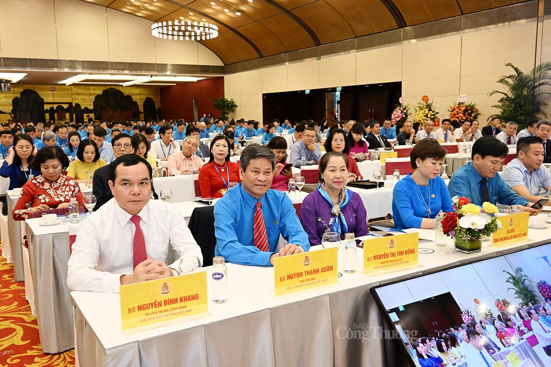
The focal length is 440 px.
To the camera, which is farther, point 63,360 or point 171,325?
point 63,360

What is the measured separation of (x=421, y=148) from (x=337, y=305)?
4.92 ft

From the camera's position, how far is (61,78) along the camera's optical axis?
20266mm

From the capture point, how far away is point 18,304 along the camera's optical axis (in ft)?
12.0

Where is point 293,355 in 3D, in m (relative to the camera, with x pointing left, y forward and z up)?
(-0.07, 1.71, -0.67)

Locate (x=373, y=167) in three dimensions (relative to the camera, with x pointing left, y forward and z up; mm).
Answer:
(-1284, 5809, 209)

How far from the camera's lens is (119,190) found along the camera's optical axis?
2037 mm

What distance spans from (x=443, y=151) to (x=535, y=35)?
30.9 feet

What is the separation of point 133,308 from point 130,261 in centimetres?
70

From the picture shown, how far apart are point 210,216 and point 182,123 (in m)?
10.3

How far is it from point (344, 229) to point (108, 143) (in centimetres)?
543

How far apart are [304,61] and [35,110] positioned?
15029 mm

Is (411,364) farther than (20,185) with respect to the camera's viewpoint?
No

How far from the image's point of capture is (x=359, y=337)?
1816 millimetres

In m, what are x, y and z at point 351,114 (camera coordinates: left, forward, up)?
(-2.73, 15.98, 2.50)

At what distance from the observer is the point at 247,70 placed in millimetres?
20094

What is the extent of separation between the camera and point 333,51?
50.8 ft

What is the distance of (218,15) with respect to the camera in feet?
55.4

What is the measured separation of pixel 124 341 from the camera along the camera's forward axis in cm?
138

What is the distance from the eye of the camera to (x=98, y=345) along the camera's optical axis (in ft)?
4.64

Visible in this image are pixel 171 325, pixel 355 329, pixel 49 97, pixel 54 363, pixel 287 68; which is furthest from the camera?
pixel 49 97

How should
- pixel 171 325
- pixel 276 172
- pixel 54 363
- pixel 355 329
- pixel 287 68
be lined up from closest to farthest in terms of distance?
pixel 171 325, pixel 355 329, pixel 54 363, pixel 276 172, pixel 287 68

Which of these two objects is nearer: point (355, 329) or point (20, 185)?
point (355, 329)
